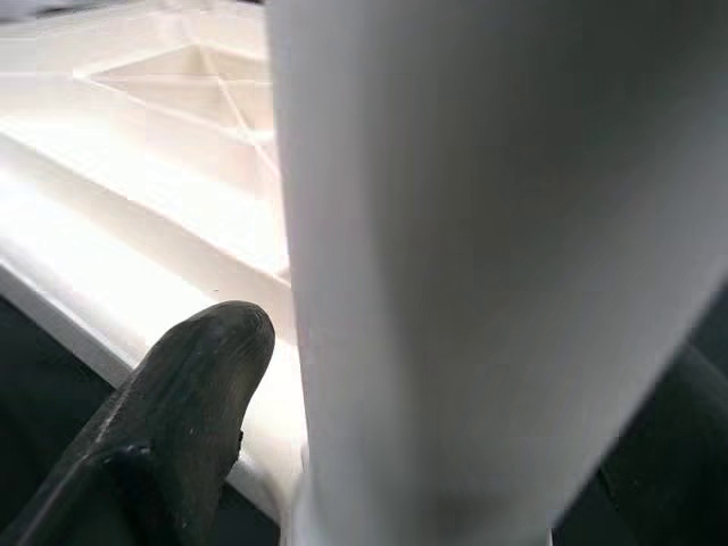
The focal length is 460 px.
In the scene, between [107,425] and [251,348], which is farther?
[251,348]

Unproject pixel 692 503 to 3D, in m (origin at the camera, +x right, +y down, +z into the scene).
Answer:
(0.044, 0.032, 0.062)

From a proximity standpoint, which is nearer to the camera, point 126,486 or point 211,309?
point 126,486

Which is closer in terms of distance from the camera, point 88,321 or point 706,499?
point 706,499

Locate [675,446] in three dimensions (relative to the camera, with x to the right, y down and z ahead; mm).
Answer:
(44, 25, 65)

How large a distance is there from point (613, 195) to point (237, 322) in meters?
0.071

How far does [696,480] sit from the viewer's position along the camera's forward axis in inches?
2.44

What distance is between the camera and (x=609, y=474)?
71mm

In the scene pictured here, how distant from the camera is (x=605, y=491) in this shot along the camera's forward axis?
71 mm

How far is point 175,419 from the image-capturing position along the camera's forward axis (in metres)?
0.061

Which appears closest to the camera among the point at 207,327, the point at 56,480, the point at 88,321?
the point at 56,480

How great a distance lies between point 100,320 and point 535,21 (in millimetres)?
148

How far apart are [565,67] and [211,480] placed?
3.38 inches

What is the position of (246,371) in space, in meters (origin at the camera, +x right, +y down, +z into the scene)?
(-0.021, 0.018, 0.080)

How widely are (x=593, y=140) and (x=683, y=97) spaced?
0.013 metres

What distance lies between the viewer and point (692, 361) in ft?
0.229

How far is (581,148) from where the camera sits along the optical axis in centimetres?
8.0

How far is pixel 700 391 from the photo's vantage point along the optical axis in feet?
0.216

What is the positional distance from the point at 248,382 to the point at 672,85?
0.083 metres

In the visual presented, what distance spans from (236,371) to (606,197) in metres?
0.072

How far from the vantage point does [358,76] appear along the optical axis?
0.280 ft

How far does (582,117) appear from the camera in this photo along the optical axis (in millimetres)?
80

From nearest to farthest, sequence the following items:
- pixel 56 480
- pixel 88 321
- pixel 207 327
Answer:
pixel 56 480 < pixel 207 327 < pixel 88 321
